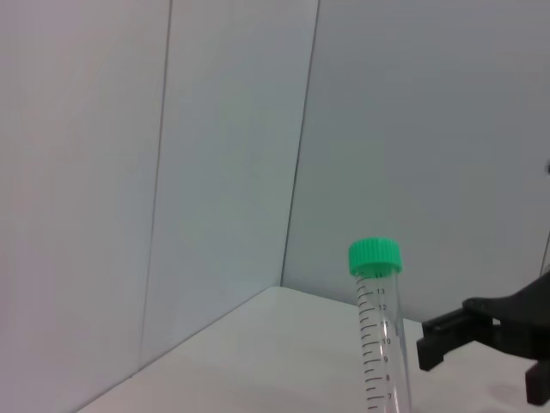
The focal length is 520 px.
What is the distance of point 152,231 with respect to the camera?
53.7cm

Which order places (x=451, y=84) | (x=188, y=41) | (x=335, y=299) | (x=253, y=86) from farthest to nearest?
(x=335, y=299) → (x=451, y=84) → (x=253, y=86) → (x=188, y=41)

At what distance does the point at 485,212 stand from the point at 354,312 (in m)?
0.246

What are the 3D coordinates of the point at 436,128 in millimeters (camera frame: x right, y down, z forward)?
(253, -122, 798)

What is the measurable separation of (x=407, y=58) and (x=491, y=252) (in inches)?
12.53

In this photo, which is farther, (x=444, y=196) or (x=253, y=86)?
(x=444, y=196)

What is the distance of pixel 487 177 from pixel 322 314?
0.317m

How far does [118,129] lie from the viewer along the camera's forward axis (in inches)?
18.16

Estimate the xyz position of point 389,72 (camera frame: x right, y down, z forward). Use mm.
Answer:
(187, -211, 816)

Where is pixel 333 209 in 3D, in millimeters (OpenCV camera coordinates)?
(108, 1, 876)

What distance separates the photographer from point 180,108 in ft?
1.782

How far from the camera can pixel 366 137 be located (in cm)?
84.1

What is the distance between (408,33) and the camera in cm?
79.9

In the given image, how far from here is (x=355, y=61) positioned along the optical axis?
83.5 centimetres

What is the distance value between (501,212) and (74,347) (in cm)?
61.2

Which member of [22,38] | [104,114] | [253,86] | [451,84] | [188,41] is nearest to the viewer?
[22,38]

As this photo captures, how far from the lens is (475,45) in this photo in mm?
765

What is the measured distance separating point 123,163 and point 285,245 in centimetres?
47.7

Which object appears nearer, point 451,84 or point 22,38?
point 22,38

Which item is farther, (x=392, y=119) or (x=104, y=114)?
(x=392, y=119)

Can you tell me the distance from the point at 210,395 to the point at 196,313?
5.67 inches

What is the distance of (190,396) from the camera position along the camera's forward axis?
520 millimetres

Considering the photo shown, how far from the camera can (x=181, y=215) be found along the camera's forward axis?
0.582 meters
